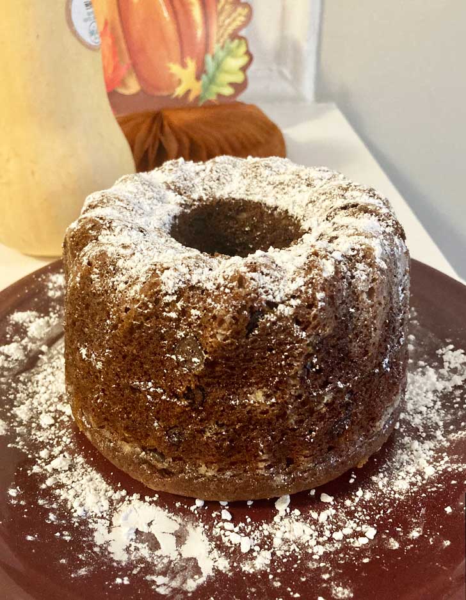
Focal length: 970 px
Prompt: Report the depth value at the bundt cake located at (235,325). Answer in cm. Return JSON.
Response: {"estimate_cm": 44.1}

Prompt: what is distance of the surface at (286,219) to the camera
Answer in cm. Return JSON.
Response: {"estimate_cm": 53.0}

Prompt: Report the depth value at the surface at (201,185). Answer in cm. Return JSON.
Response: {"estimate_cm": 55.3}

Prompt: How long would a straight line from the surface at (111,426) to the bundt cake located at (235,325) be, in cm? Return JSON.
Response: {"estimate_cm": 9.0}

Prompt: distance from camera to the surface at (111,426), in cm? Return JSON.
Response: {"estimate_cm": 48.2}

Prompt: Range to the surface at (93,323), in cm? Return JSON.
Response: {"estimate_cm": 47.5}

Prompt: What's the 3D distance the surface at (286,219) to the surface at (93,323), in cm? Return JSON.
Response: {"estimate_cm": 12.5}

